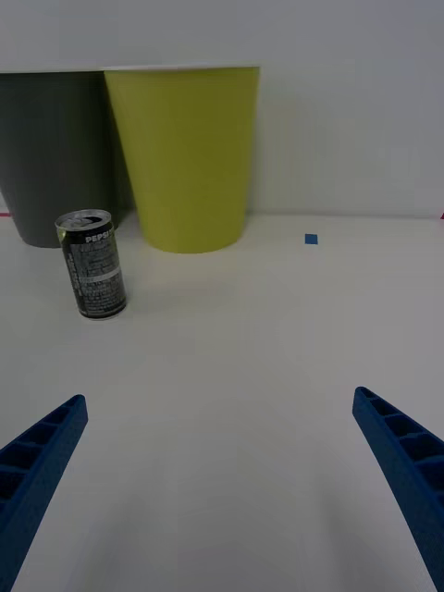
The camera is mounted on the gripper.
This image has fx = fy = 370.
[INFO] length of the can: 4.4 inches
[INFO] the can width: 1.9 inches
